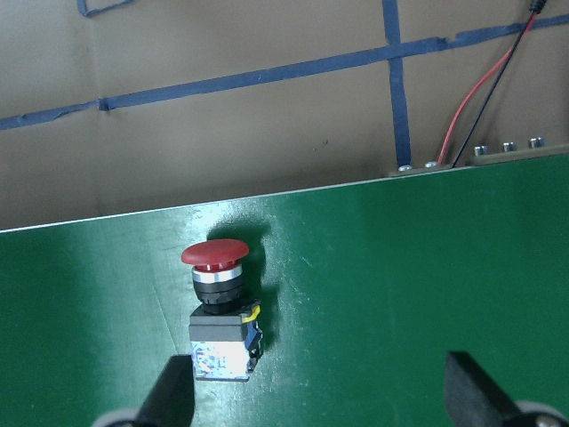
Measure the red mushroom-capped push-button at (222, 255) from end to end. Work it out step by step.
Physical size: about 3.8 cm
Edges: (181, 255), (245, 255)
Size in the image = 245 - 181 = 64 px
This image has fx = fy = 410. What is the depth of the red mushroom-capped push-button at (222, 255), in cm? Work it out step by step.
Distance from the camera = focal length * physical size / size in the image = 410 * 3.8 / 64 = 24.3 cm
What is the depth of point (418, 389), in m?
0.242
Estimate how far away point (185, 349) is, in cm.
27.3
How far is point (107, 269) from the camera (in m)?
0.280
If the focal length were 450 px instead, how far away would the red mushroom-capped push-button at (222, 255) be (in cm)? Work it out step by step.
Distance from the camera = focal length * physical size / size in the image = 450 * 3.8 / 64 = 26.7 cm
